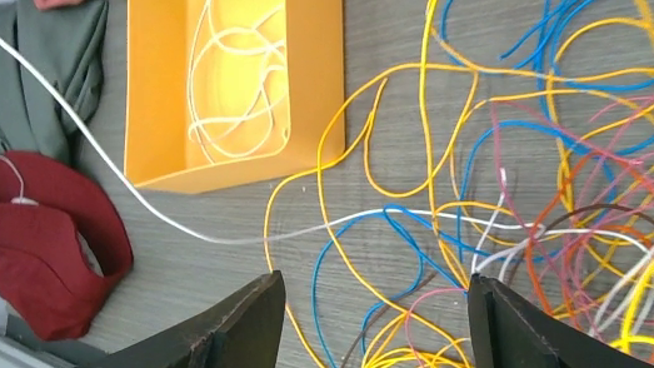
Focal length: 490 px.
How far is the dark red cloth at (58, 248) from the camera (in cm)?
51.5
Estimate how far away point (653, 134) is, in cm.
23.8
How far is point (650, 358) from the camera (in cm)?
23.1
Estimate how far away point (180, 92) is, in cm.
43.5
